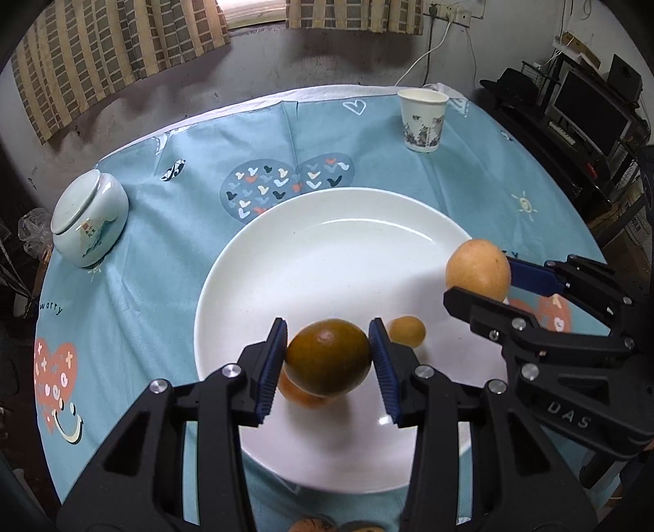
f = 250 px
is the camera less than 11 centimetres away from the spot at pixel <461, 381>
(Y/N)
N
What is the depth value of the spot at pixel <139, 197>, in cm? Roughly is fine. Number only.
28
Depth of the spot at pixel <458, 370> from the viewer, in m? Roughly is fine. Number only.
0.17
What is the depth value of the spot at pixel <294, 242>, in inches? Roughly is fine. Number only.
9
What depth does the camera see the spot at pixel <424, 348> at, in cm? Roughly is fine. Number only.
18
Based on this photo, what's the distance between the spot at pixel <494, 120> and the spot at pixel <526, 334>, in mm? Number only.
516
